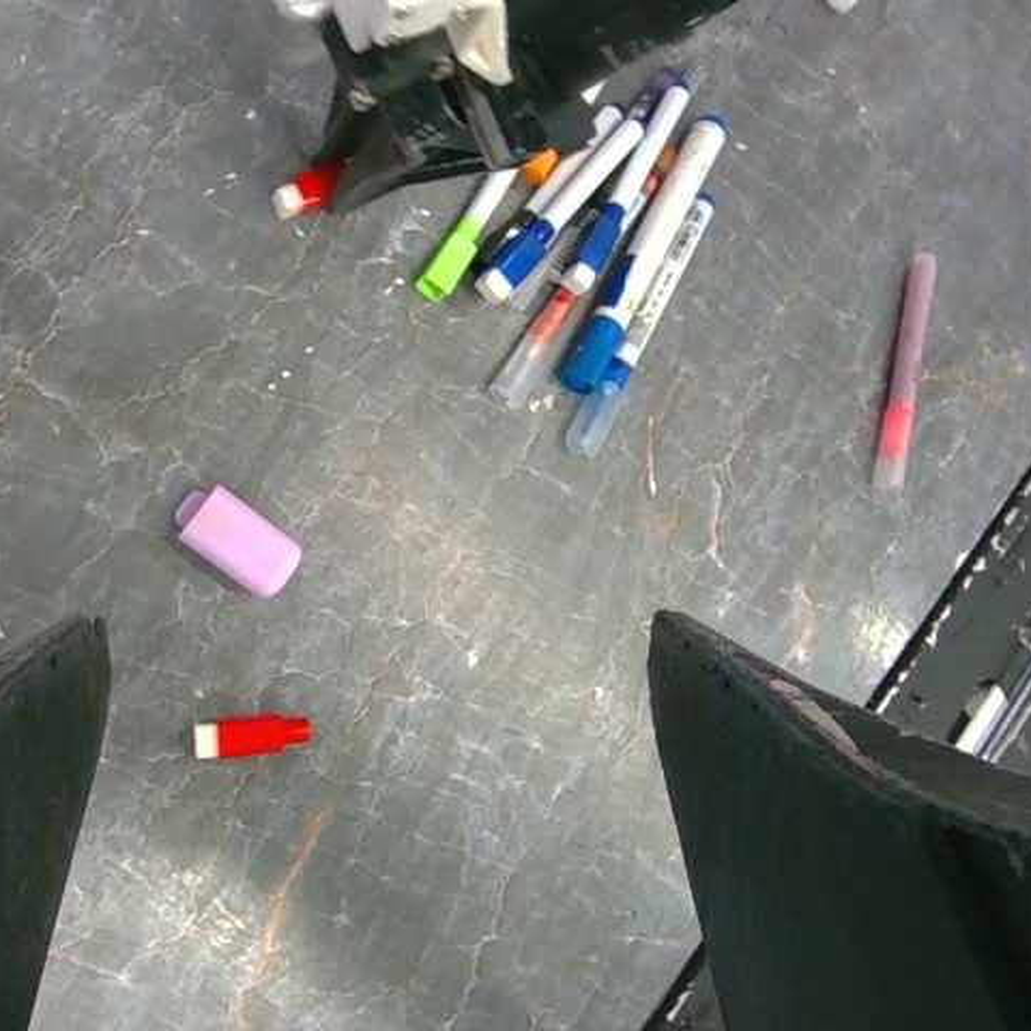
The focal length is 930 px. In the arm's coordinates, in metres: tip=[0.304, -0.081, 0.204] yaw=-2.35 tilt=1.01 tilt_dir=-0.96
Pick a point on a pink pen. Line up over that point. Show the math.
Pink pen: at (918, 288)
Going straight down, the gripper lands at: (228, 621)
Gap right in the image ~ 0.330 m
Gap up in the image ~ 0.156 m
Image right, in the arm's axes = (cos(yaw), sin(yaw)) = (cos(-2.35), sin(-2.35)) = (-0.703, -0.711)
Image up, in the arm's axes = (-sin(yaw), cos(yaw)) = (0.711, -0.703)
Move = gap right * image right + gap up * image up = 0.330 * (-0.703, -0.711) + 0.156 * (0.711, -0.703) = (-0.121, -0.344) m
Goal = tip + move = (0.304, -0.081) + (-0.121, -0.344) = (0.183, -0.425) m
Distance to move = sqrt((-0.121)**2 + (-0.344)**2) = 0.365 m
Already lined up (within 0.02 m)? 0.365 >= 0.02, so no
